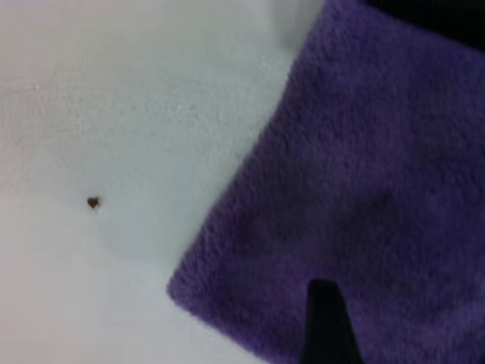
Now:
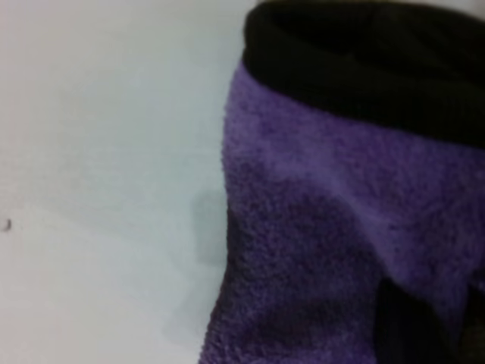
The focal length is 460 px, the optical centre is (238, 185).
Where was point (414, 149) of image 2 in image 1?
out of view
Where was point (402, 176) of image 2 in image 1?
out of view
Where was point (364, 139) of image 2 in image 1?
out of view
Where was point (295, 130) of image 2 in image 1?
out of view
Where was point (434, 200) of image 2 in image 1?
out of view
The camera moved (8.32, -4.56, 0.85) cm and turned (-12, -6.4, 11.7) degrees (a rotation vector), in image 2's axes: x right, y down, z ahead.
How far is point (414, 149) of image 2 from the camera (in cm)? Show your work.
In image 1: out of view, so can't triangulate
Depth by eye ≈ 11.6 cm
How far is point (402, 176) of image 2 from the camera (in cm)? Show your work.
In image 1: out of view, so can't triangulate
Depth by eye ≈ 11.6 cm
